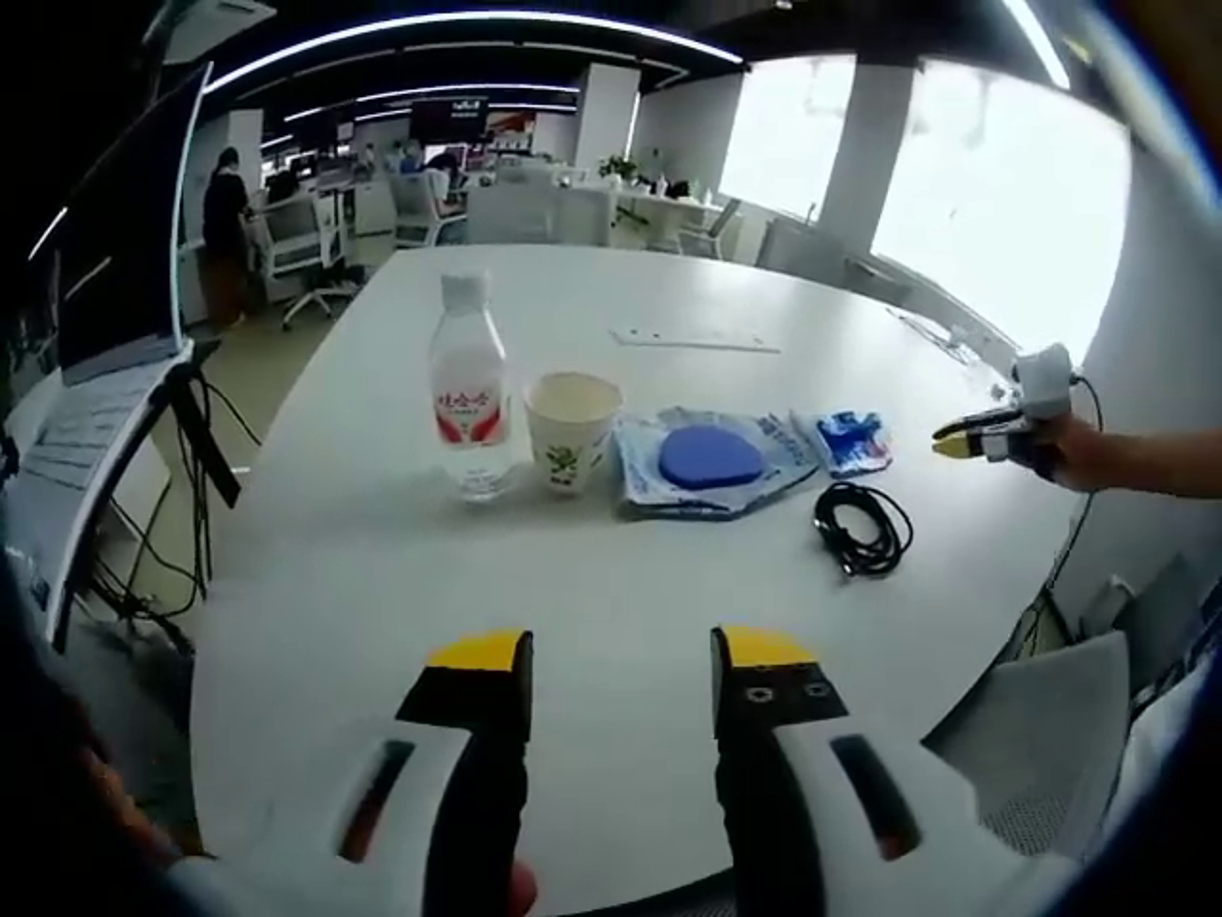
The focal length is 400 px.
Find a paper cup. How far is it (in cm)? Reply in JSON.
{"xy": [571, 428], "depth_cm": 28.0}
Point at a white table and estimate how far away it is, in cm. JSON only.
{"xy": [631, 612], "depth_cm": 25.7}
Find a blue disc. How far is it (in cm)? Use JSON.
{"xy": [707, 461], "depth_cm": 36.6}
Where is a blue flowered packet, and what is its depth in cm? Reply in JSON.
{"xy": [854, 440], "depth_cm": 43.5}
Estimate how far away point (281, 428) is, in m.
0.320
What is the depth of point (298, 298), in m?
2.137
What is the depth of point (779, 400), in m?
0.513
